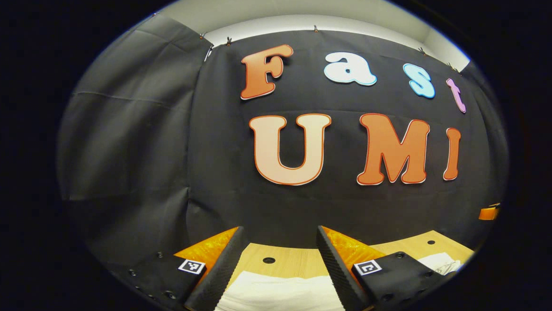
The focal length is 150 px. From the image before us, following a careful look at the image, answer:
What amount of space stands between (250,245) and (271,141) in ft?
1.993

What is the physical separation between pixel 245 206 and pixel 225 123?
0.458m

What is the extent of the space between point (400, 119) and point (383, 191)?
36.1cm

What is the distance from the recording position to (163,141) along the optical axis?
53.7 cm

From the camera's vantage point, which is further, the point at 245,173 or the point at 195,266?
the point at 245,173

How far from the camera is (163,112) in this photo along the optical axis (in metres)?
0.523

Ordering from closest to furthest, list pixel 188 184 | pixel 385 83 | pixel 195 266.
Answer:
pixel 195 266, pixel 385 83, pixel 188 184

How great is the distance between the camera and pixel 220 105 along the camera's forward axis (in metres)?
0.691

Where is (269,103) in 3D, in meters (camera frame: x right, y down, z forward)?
(-0.032, -0.262, 0.639)

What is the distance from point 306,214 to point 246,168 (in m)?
0.349

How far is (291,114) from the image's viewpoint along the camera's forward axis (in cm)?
61.2

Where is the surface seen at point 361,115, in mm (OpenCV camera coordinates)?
(342, -188, 520)

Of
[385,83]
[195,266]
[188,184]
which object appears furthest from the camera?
[188,184]

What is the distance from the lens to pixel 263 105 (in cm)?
64.5

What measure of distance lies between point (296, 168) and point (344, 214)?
0.307m

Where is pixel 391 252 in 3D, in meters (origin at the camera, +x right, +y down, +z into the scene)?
(0.501, 0.475, 0.376)

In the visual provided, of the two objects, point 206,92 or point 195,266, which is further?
point 206,92

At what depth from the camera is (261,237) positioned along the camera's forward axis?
64.3 centimetres

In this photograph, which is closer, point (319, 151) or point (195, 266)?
point (195, 266)

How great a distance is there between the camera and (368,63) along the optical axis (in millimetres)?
498

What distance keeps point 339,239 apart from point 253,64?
0.864m

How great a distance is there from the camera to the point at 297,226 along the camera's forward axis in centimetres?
60.7

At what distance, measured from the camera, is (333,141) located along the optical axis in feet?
1.834
